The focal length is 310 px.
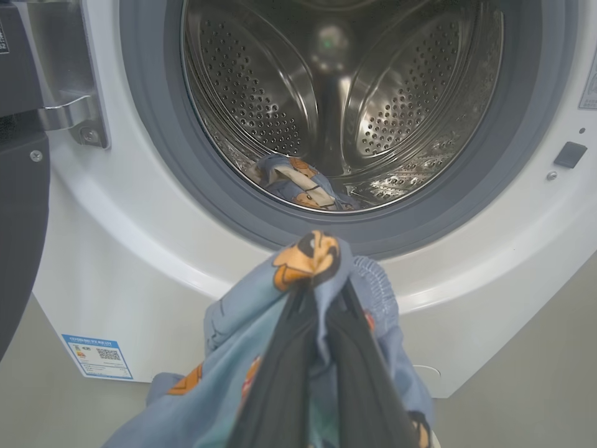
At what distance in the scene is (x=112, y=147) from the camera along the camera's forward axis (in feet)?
0.811

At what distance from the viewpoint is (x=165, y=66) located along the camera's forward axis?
21.5 cm

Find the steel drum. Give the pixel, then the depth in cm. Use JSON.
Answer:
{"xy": [336, 94], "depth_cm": 53.3}

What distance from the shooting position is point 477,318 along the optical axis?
0.355 m

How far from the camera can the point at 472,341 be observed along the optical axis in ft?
1.267

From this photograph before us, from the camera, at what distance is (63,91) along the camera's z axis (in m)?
0.211

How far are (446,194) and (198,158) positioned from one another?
241 millimetres

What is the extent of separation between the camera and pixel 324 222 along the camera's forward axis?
340mm

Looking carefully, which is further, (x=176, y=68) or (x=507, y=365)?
(x=507, y=365)

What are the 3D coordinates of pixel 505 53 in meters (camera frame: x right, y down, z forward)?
(0.172, -0.142, 0.230)

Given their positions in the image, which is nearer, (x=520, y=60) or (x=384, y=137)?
(x=520, y=60)

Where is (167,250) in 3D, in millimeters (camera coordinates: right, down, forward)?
(-126, 26, 309)

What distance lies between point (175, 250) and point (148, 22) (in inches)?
7.61

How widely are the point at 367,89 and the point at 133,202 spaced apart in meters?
0.424

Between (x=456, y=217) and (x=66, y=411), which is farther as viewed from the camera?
(x=66, y=411)

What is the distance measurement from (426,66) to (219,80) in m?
0.345

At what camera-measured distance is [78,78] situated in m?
0.211

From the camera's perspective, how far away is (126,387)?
1.553 ft
